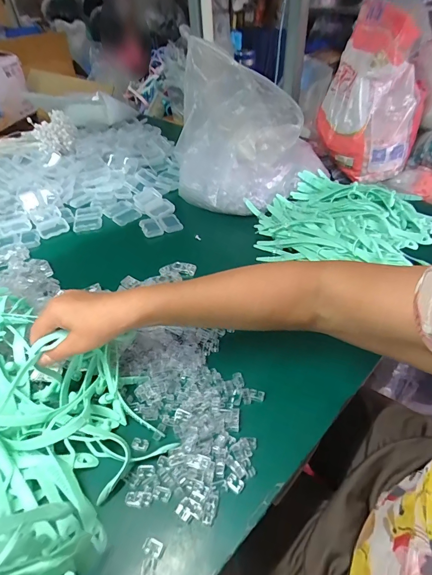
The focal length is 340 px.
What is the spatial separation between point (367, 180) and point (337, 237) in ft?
0.867

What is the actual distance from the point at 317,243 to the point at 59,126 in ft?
2.548

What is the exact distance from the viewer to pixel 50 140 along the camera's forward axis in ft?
2.884

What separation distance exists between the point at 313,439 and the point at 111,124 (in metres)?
1.103

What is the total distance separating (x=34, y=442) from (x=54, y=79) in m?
1.860

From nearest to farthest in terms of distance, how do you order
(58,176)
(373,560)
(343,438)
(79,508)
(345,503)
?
(79,508)
(373,560)
(345,503)
(343,438)
(58,176)

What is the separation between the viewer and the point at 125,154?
33.94 inches

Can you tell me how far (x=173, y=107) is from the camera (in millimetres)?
1297

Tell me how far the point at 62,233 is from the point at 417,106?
73.3cm

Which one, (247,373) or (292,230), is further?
(292,230)

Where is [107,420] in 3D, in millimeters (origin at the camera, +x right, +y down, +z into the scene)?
(-122, 149, 377)

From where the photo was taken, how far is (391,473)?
0.438m

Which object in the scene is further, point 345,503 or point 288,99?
point 288,99

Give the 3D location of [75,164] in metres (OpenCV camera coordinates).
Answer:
(-0.354, -0.310, 0.849)

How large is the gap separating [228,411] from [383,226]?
17.10 inches

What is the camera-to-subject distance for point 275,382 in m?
0.402

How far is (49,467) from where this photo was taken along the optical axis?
0.332 metres

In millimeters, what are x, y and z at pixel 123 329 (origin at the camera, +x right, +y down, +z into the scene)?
(-93, 42, 338)

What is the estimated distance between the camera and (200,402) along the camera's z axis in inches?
15.24

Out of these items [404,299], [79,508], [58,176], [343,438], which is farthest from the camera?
[58,176]

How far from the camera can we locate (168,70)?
113.3 centimetres

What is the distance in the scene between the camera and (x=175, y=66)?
3.531 ft

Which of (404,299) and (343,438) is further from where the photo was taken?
(343,438)
